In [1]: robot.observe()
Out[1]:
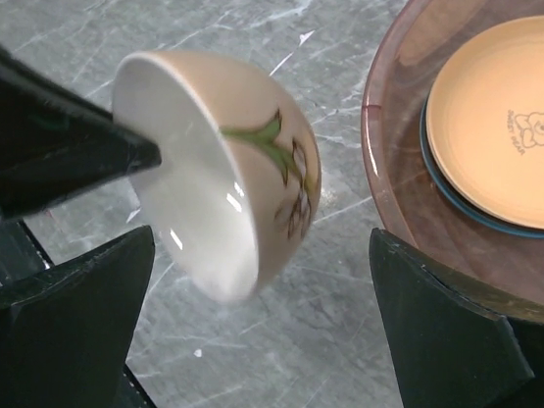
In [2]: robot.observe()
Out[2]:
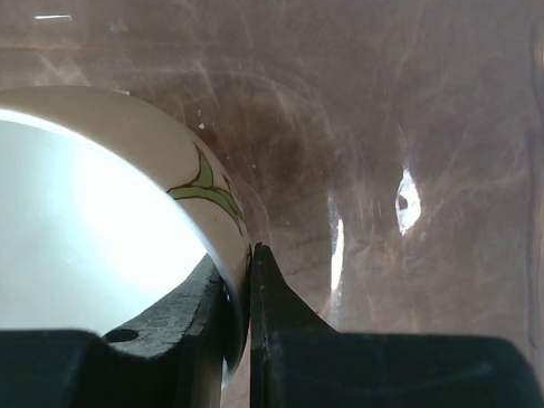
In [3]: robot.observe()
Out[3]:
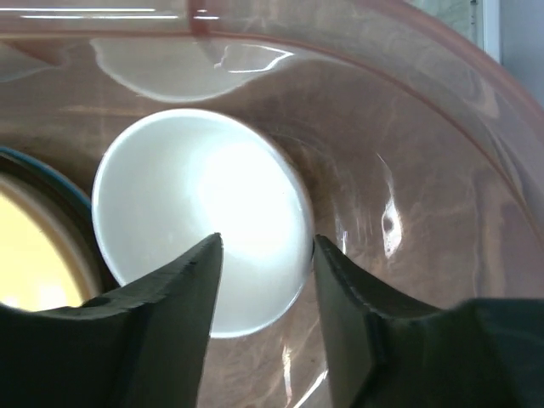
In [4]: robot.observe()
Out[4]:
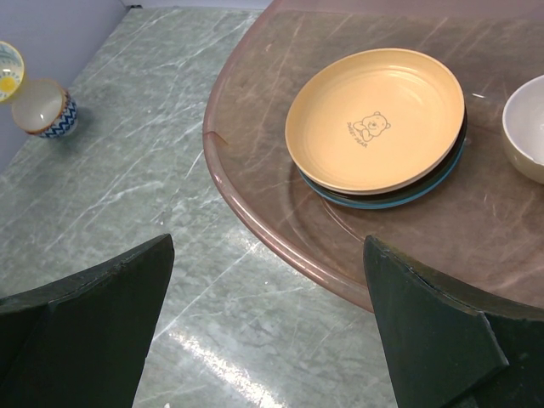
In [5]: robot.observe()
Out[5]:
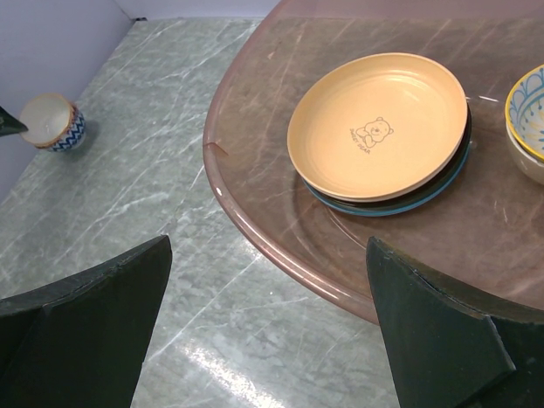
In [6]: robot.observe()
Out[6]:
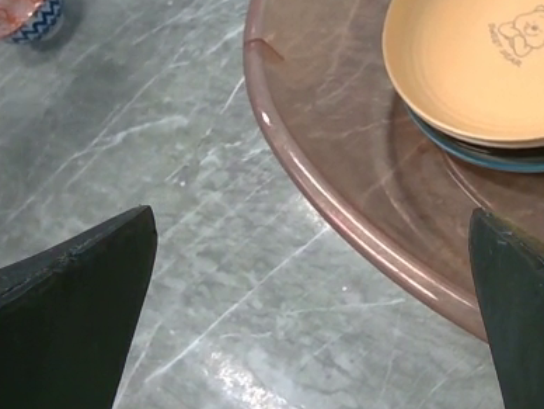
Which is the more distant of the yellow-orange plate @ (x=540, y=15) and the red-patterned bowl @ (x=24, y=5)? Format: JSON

{"estimate": "red-patterned bowl"}

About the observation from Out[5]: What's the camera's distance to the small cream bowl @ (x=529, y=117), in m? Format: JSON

{"estimate_m": 0.325}

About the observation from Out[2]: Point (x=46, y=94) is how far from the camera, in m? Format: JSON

{"estimate_m": 0.112}

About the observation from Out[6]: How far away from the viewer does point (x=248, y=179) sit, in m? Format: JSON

{"estimate_m": 0.495}

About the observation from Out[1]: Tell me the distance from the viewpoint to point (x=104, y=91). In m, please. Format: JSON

{"estimate_m": 0.510}

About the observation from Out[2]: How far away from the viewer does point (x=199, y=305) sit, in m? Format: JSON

{"estimate_m": 0.092}

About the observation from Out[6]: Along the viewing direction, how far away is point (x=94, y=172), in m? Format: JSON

{"estimate_m": 0.608}

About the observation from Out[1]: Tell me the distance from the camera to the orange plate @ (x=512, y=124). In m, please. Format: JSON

{"estimate_m": 0.357}

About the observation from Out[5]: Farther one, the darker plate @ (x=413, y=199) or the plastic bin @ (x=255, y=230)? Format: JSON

{"estimate": "darker plate"}

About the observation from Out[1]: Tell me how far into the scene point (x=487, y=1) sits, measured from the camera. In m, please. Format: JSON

{"estimate_m": 0.421}

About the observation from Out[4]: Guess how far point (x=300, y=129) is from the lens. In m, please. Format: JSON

{"estimate_m": 0.419}

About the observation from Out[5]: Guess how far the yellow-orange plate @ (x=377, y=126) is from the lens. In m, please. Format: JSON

{"estimate_m": 0.404}

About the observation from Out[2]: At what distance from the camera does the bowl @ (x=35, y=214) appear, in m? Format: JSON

{"estimate_m": 0.160}

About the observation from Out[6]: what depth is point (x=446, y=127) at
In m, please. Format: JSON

{"estimate_m": 0.344}

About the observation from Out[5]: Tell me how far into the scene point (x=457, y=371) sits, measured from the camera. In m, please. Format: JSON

{"estimate_m": 0.073}

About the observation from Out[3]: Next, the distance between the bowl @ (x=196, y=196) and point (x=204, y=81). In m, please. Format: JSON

{"estimate_m": 0.080}

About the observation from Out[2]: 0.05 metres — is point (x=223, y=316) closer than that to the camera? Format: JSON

{"estimate": false}

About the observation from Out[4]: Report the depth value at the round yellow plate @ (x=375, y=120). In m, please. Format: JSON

{"estimate_m": 0.401}

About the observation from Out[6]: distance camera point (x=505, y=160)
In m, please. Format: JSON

{"estimate_m": 0.346}

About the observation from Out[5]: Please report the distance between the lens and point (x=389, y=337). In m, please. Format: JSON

{"estimate_m": 0.121}

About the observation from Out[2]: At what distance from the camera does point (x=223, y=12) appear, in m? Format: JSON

{"estimate_m": 0.189}

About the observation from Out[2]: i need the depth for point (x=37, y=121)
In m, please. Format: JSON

{"estimate_m": 0.096}

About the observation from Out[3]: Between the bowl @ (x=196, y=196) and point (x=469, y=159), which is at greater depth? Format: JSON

{"estimate": "point (x=469, y=159)"}

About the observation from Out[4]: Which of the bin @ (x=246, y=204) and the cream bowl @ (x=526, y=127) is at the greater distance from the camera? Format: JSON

{"estimate": "cream bowl"}

